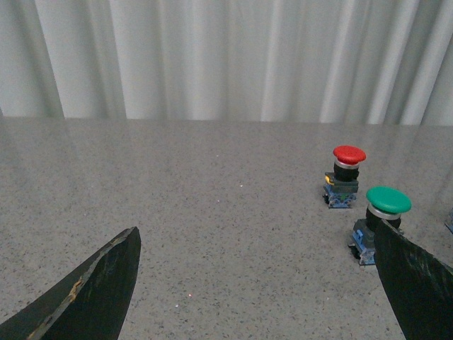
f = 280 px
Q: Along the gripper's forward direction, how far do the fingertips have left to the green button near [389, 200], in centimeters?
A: Roughly 13.7 cm.
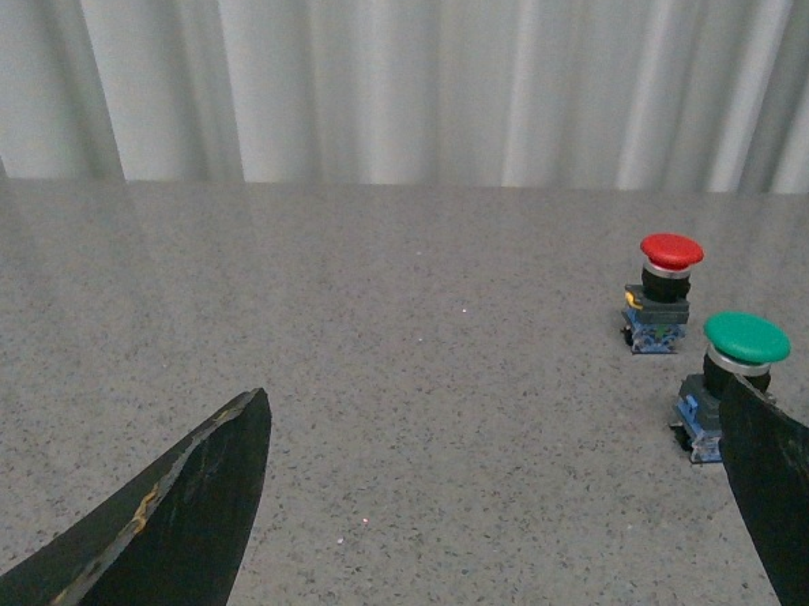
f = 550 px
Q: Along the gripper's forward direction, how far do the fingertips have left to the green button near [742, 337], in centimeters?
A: Roughly 13.7 cm.
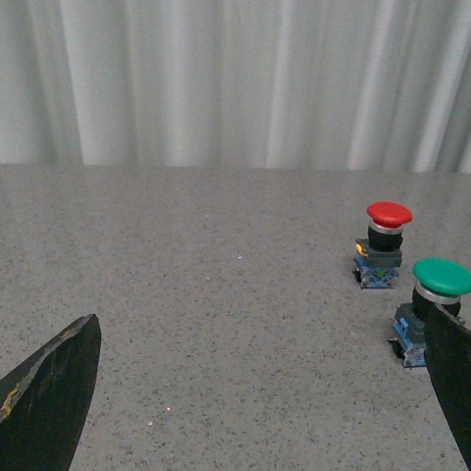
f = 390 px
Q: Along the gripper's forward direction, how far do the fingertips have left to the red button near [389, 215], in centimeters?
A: Roughly 22.6 cm.
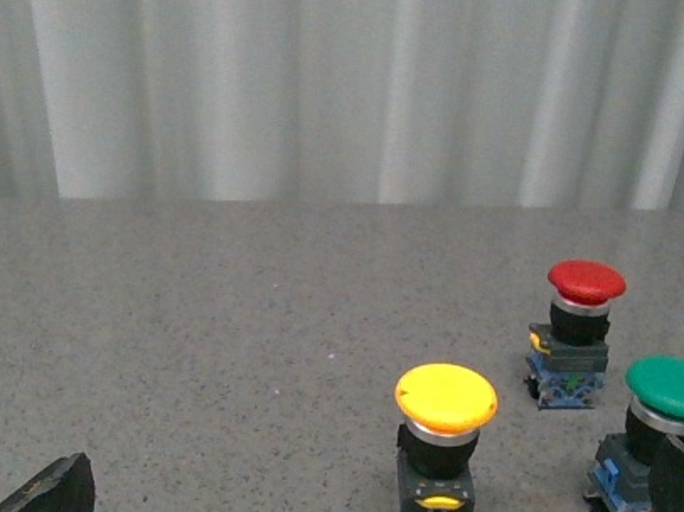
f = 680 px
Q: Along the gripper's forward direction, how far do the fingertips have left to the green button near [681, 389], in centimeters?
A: Roughly 13.7 cm.
